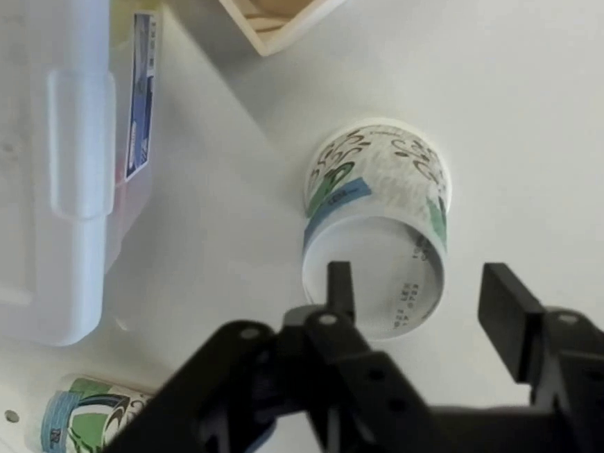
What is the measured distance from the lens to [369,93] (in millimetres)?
300

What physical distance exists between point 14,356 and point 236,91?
11.21 inches

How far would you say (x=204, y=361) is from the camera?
0.108 m

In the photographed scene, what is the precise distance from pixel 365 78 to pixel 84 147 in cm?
16.3

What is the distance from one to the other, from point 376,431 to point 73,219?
179 mm

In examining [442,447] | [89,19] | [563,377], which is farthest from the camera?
[89,19]

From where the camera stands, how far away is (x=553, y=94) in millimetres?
284

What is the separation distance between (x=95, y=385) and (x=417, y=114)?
0.309m

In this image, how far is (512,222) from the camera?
31.5 centimetres

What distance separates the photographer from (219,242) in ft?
1.160

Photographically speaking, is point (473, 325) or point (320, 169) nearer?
point (320, 169)

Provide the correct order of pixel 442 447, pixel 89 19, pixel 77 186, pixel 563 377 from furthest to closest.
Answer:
pixel 77 186
pixel 89 19
pixel 563 377
pixel 442 447

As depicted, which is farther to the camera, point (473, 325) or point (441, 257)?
point (473, 325)

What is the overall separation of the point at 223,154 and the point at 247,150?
0.64 inches

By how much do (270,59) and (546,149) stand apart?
170mm

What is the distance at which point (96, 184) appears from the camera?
21.6 centimetres

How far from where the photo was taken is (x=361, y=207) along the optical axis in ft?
0.659

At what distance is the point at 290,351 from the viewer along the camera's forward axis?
4.74 inches

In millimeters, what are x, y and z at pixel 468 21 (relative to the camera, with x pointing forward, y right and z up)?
(277, 91, 112)

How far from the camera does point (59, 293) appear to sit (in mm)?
236

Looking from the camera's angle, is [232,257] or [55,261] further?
[232,257]

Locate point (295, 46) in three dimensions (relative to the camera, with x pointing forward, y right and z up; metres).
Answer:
(0.297, -0.004, 0.104)

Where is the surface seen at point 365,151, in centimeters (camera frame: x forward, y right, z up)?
(25.6, 3.2, 3.8)
